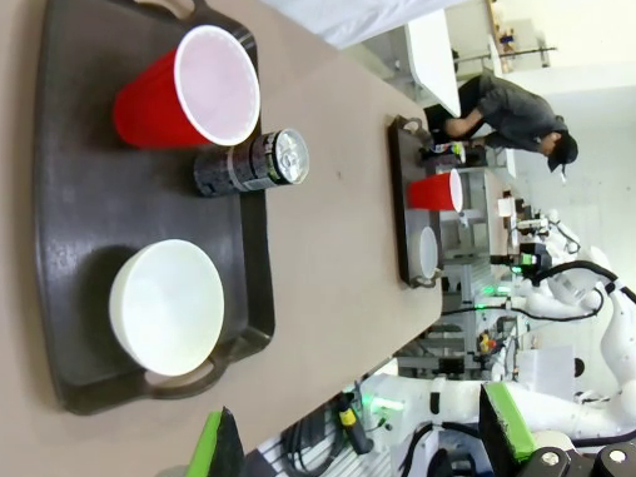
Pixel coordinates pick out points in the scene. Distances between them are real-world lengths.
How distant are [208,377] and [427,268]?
782 millimetres

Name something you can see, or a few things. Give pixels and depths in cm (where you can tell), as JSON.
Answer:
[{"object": "red cup", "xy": [192, 92]}, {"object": "white bowl", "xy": [168, 306], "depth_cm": 37.9}, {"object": "black can", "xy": [252, 162], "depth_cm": 44.9}]

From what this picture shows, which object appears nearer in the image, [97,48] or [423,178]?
[97,48]

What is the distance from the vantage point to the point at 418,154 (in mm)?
1125

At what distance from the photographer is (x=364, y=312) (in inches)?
34.38

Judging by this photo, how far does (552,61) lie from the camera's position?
4098mm

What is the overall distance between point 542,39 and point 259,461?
4931 millimetres

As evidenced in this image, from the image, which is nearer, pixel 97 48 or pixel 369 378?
pixel 97 48

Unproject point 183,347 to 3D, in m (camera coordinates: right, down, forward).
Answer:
(-0.119, 0.096, 0.381)

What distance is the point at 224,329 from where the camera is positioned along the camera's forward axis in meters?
0.507

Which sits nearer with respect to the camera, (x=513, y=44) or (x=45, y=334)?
(x=45, y=334)

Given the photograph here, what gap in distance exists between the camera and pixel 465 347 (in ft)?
9.159

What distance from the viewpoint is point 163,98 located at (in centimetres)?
31.8

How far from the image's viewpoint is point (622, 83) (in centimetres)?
332.6

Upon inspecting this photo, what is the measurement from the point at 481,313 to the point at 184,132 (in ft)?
9.049

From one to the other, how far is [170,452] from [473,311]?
2.638 m

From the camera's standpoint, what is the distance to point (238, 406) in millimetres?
539

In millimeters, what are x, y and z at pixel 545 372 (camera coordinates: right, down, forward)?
(1425, 849, 2532)
